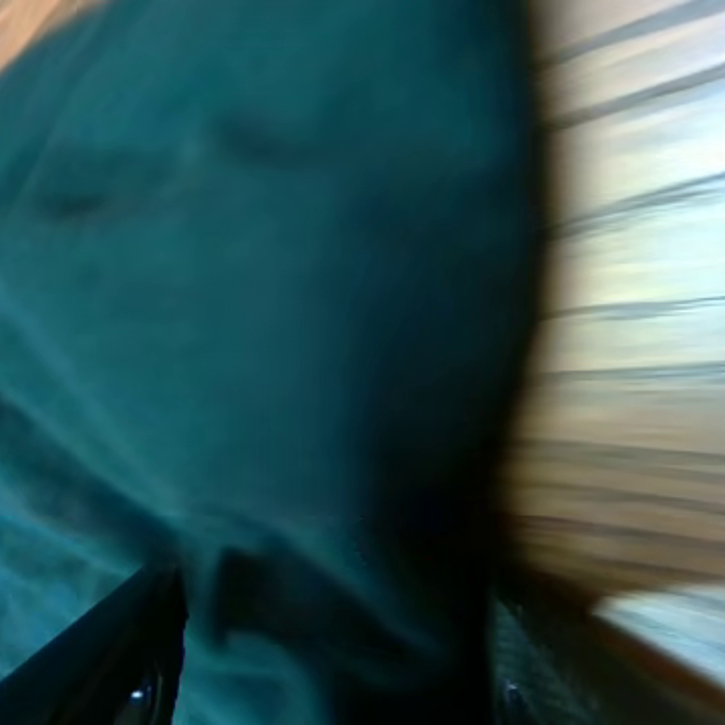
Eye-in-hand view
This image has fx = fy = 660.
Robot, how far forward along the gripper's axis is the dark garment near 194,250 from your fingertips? 38 mm
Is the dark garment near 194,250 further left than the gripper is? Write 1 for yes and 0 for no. 1
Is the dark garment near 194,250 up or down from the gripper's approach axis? up
